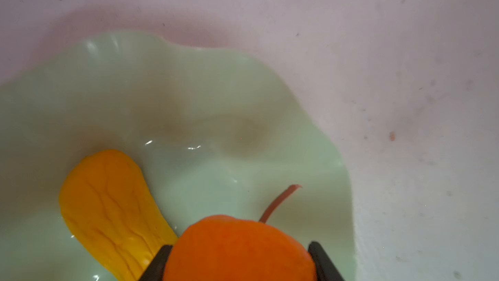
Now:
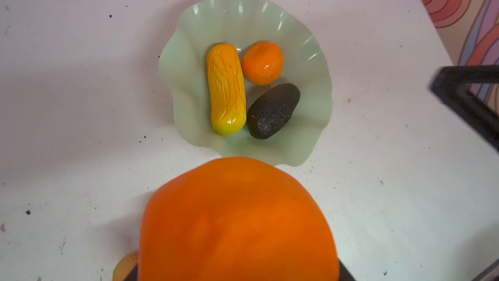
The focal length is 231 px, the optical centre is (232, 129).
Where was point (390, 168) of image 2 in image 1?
[474, 241]
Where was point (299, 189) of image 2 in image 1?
moved
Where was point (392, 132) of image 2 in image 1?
[479, 168]
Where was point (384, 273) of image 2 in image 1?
out of view
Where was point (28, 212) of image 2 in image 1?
out of view
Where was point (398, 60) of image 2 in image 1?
[493, 5]
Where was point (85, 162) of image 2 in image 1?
out of view
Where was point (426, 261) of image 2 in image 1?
out of view
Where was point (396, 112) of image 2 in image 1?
[485, 124]
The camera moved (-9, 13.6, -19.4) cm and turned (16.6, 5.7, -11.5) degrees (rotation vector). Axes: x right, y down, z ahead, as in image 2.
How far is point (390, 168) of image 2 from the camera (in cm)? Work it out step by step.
In image 1: (474, 241)
Lens distortion: small, but non-square pixels can throw off triangulation
Depth ~ 38.6 cm
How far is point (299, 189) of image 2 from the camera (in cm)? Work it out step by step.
In image 1: it moved, so can't triangulate
Depth ~ 8.0 cm
